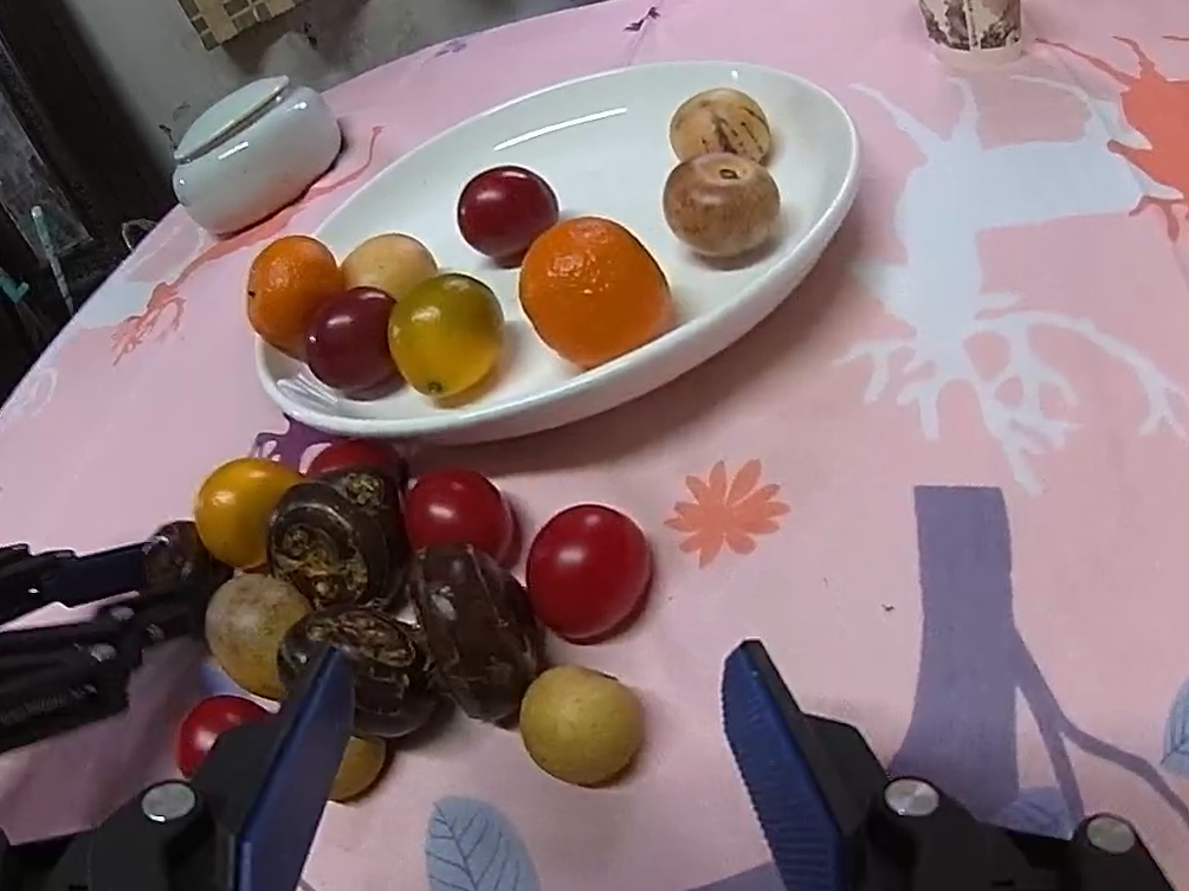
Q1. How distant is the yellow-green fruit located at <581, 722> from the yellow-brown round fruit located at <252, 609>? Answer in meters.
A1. 0.096 meters

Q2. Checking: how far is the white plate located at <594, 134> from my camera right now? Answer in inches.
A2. 13.4 inches

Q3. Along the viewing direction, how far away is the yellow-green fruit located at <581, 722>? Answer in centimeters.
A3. 14.4 centimeters

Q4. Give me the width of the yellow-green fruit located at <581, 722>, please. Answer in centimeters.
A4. 2.7 centimeters

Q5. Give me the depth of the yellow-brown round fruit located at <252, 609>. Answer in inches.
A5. 7.2 inches

